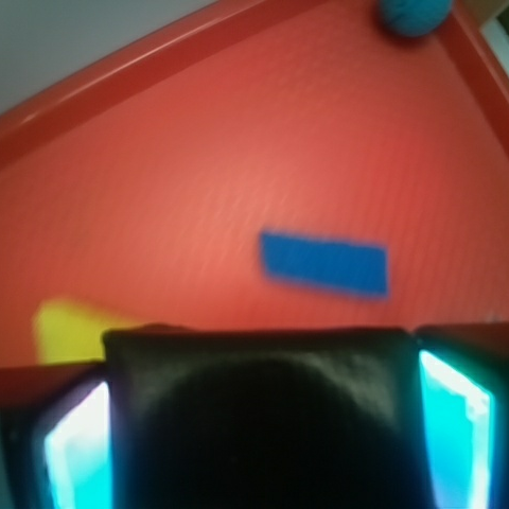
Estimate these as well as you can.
How far would I have to move to get from the blue ball at 410,18 to the blue sponge at 344,267 in a straight line? Use a full sentence.

distance from the blue ball at 410,18 to the blue sponge at 344,267 is roughly 0.143 metres

Check the length of the blue sponge at 344,267. Use a full sentence.

The actual length of the blue sponge at 344,267 is close to 0.067 metres.

Estimate the camera's range to the blue ball. Use a full sentence.

Measured from the camera, the blue ball is 0.184 metres away.

Before I pick it up, is the blue sponge at 344,267 wider than 0.011 metres? (Y/N)

Y

